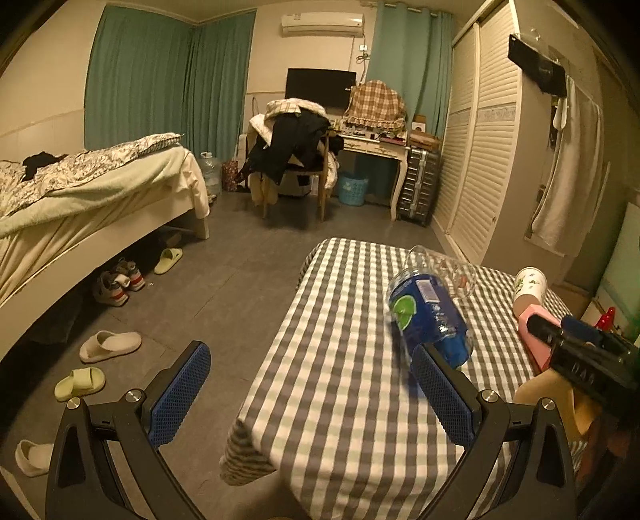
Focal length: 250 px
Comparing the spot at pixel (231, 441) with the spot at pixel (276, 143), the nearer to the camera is the spot at pixel (231, 441).
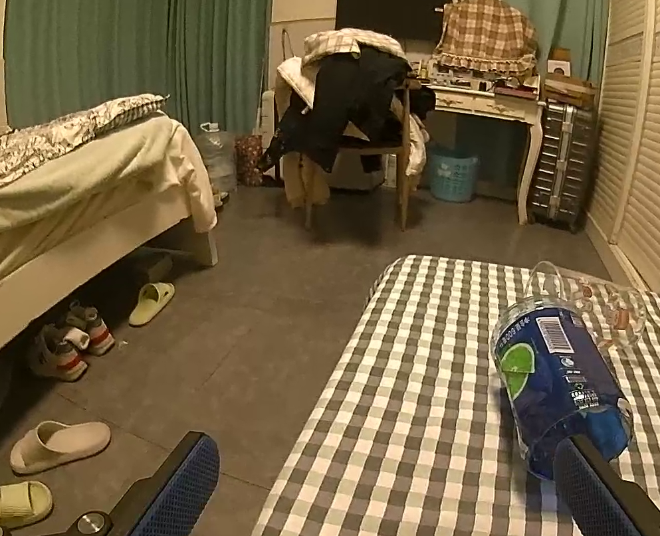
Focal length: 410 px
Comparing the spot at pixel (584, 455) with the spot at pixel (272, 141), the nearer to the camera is the spot at pixel (584, 455).
